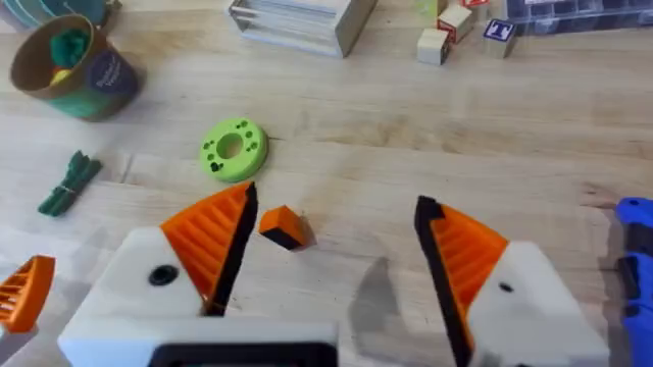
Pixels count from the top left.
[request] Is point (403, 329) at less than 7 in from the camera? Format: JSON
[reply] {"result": false}
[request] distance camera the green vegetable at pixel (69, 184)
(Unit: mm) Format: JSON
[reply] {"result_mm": 528}
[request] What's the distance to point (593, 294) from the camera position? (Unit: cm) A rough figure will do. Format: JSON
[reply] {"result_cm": 34}
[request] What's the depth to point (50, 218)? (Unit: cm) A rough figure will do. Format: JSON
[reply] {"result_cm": 54}
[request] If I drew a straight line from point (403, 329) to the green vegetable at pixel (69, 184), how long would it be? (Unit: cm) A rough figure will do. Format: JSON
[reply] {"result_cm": 49}
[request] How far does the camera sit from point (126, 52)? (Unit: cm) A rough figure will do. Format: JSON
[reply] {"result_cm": 64}
